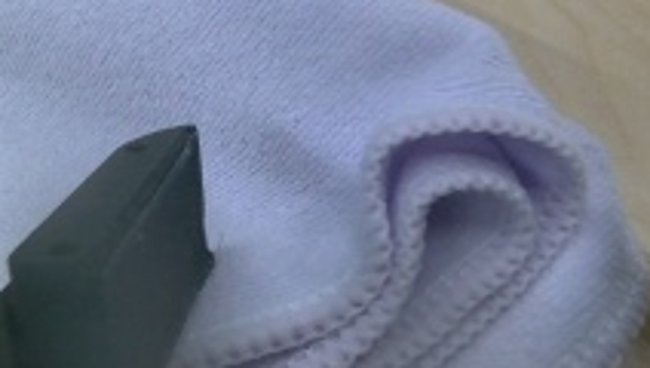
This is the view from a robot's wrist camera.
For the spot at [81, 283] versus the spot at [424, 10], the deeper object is the spot at [424, 10].
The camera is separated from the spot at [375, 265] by 10 centimeters.
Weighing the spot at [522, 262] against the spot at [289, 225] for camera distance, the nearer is the spot at [522, 262].
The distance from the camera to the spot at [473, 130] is 9 centimeters.
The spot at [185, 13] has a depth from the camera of 15 centimeters.
